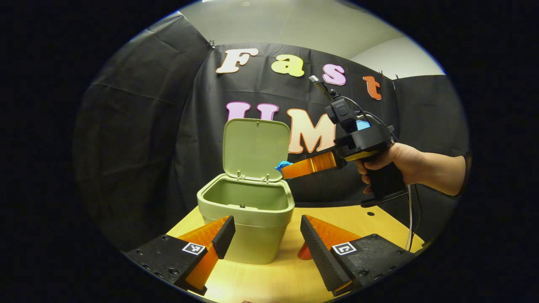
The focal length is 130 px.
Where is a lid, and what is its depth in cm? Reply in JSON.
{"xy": [255, 137], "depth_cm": 36.4}
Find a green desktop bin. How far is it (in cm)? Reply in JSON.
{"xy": [247, 194], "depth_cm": 41.1}
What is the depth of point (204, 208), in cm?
20.8
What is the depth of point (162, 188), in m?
0.64
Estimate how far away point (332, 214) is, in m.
0.59
